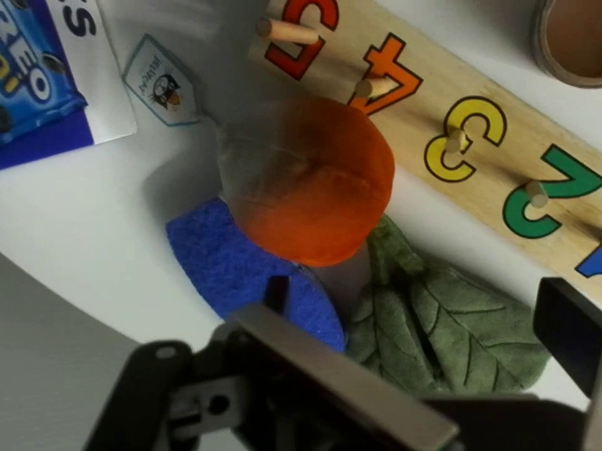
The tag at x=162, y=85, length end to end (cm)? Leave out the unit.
5.1
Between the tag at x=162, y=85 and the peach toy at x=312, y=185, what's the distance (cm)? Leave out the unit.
12.9
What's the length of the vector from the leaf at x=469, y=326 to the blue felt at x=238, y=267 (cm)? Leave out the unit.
13.0
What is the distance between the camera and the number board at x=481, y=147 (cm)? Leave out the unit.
21.1
